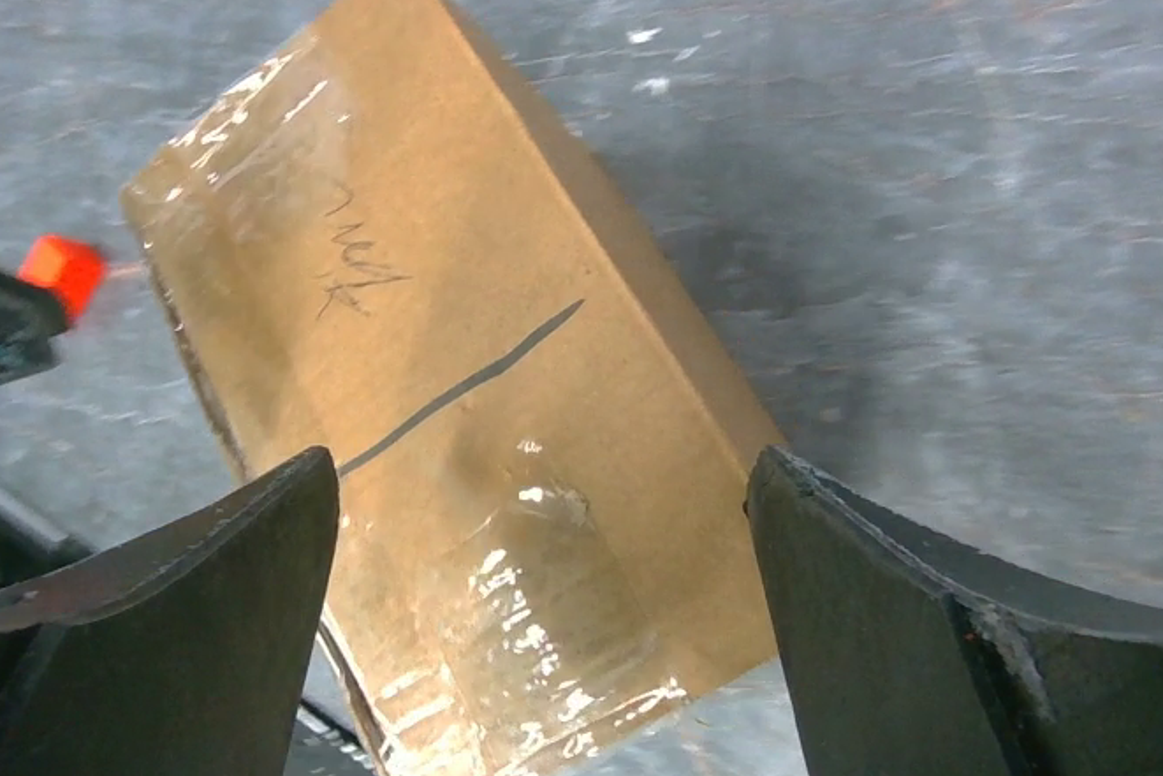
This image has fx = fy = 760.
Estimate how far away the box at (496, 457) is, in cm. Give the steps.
True span ≈ 18.8 cm
Edge pixels: (271, 59), (647, 722)
Span in pixels = √((647 - 271)² + (722 - 59)²) = 762 px
Depth = focal length · true span / span in pixels = 760 · 18.8 / 762 = 18.8 cm
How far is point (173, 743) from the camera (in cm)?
8.4
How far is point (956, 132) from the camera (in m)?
0.289
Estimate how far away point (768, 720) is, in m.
0.299
